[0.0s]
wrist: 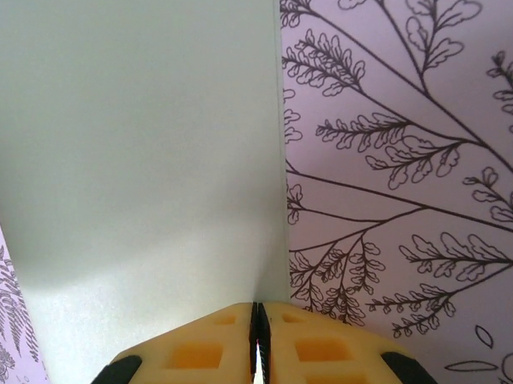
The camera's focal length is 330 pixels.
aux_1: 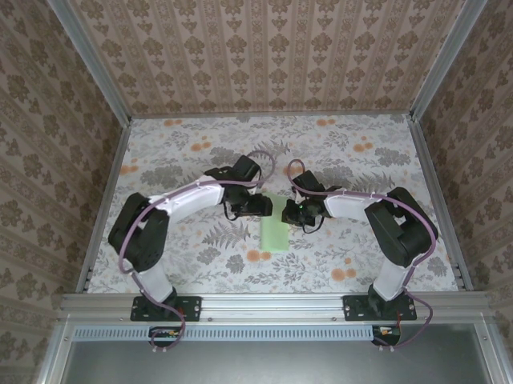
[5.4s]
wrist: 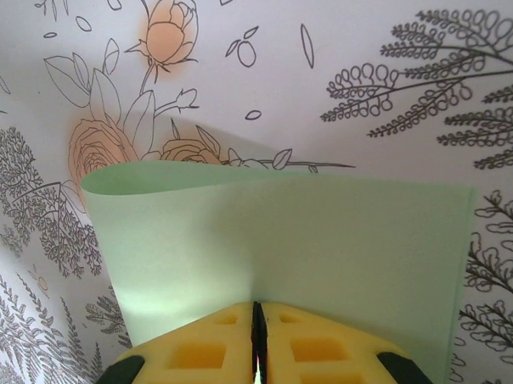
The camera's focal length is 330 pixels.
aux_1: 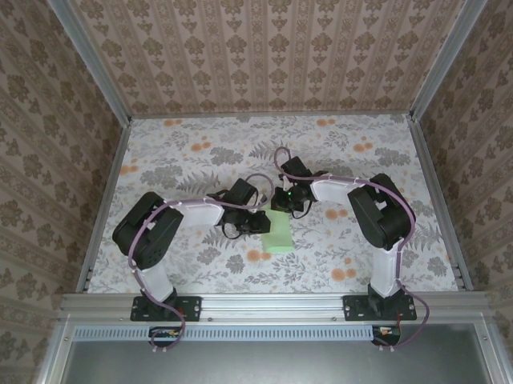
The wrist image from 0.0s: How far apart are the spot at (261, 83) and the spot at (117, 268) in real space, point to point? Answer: It comes to 86 mm.
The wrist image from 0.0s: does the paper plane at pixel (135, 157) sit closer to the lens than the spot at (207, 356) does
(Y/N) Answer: N
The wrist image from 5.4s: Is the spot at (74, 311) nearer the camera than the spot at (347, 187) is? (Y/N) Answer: N
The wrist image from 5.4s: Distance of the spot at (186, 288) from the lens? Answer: It's roughly 102 mm from the lens.
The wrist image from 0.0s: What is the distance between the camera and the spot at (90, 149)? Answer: Close to 106 mm.
